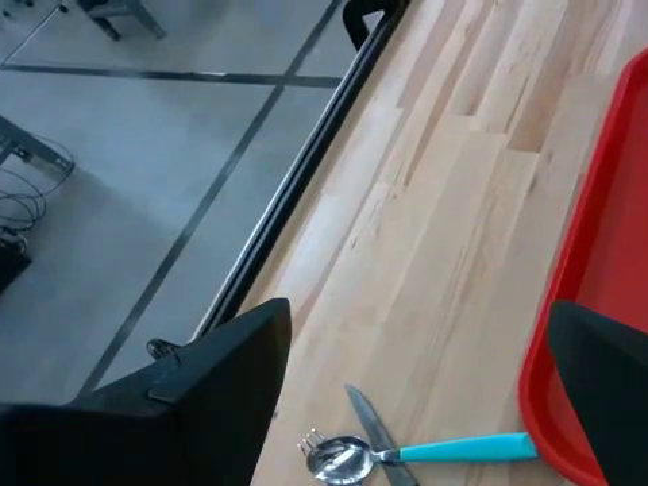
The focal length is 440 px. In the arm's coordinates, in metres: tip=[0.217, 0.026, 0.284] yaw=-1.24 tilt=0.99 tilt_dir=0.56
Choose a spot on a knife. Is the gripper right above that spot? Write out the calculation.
Knife: at (361, 405)
Spot straight below the gripper: (522, 472)
Error right in the image ≈ -0.137 m
Error up in the image ≈ 0.062 m
Image right, in the arm's axes = (cos(yaw), sin(yaw)) = (cos(-1.24), sin(-1.24)) = (0.325, -0.946)
Image up, in the arm's axes = (-sin(yaw), cos(yaw)) = (0.946, 0.325)
Move = error right × image right + error up × image up = -0.137 × (0.325, -0.946) + 0.062 × (0.946, 0.325) = (0.014, 0.150) m
New position = tip + move = (0.217, 0.026) + (0.014, 0.150) = (0.231, 0.176) m
Length of the move = √(0.014² + 0.150²) = 0.151 m
Lined up (within 0.02 m)? 0.151 ≥ 0.02, so no
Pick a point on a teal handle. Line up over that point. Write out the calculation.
Teal handle: at (496, 447)
Spot straight below the gripper: (522, 472)
Error right in the image ≈ -0.016 m
Error up in the image ≈ 0.017 m
Image right, in the arm's axes = (cos(yaw), sin(yaw)) = (cos(-1.24), sin(-1.24)) = (0.325, -0.946)
Image up, in the arm's axes = (-sin(yaw), cos(yaw)) = (0.946, 0.325)
Move = error right × image right + error up × image up = -0.016 × (0.325, -0.946) + 0.017 × (0.946, 0.325) = (0.011, 0.021) m
New position = tip + move = (0.217, 0.026) + (0.011, 0.021) = (0.228, 0.047) m
Length of the move = √(0.011² + 0.021²) = 0.024 m
Lined up already (within 0.02 m)? 0.024 ≥ 0.02, so no
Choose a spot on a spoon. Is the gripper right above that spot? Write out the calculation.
Spoon: at (343, 458)
Spot straight below the gripper: (522, 472)
Error right in the image ≈ -0.150 m
Error up in the image ≈ 0.017 m
Image right, in the arm's axes = (cos(yaw), sin(yaw)) = (cos(-1.24), sin(-1.24)) = (0.325, -0.946)
Image up, in the arm's axes = (-sin(yaw), cos(yaw)) = (0.946, 0.325)
Move = error right × image right + error up × image up = -0.150 × (0.325, -0.946) + 0.017 × (0.946, 0.325) = (-0.033, 0.147) m
New position = tip + move = (0.217, 0.026) + (-0.033, 0.147) = (0.184, 0.173) m
Length of the move = √((-0.033)² + 0.147²) = 0.151 m
Lined up (within 0.02 m)? 0.151 ≥ 0.02, so no
